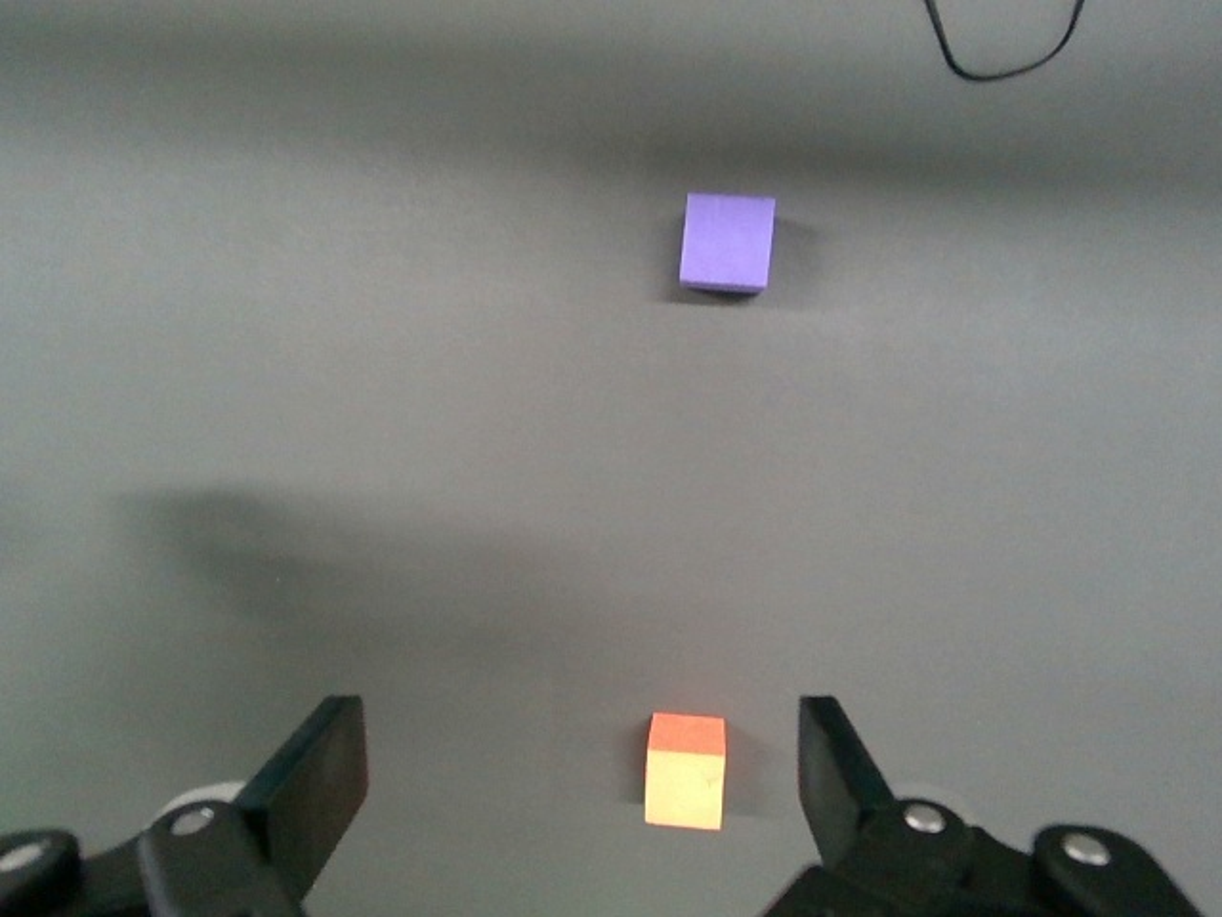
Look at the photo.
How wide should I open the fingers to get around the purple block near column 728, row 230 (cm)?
5.9
